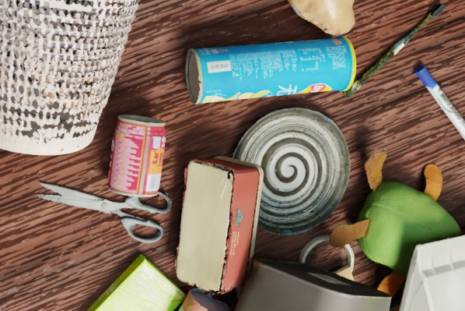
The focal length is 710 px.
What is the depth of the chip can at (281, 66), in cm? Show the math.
Opposite edges: (185, 76), (356, 63)
True span across the view ≈ 22.1 cm
Span in pixels = sqrt((356 - 185)^2 + (76 - 63)^2) = 171 px
Depth = focal length * true span / span in pixels = 710 * 22.1 / 171 = 91.8 cm
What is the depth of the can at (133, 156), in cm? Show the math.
Opposite edges: (142, 115), (132, 196)
True span across the view ≈ 10.2 cm
Span in pixels = sqrt((142 - 132)^2 + (196 - 115)^2) = 82 px
Depth = focal length * true span / span in pixels = 710 * 10.2 / 82 = 88.3 cm
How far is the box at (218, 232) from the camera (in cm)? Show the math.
Opposite edges: (224, 156), (212, 292)
True span across the view ≈ 17.8 cm
Span in pixels = sqrt((224 - 212)^2 + (292 - 156)^2) = 137 px
Depth = focal length * true span / span in pixels = 710 * 17.8 / 137 = 92.2 cm
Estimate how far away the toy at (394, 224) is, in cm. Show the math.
Opposite edges: (438, 168), (361, 251)
True span across the view ≈ 16.4 cm
Span in pixels = sqrt((438 - 361)^2 + (251 - 168)^2) = 113 px
Depth = focal length * true span / span in pixels = 710 * 16.4 / 113 = 103.0 cm
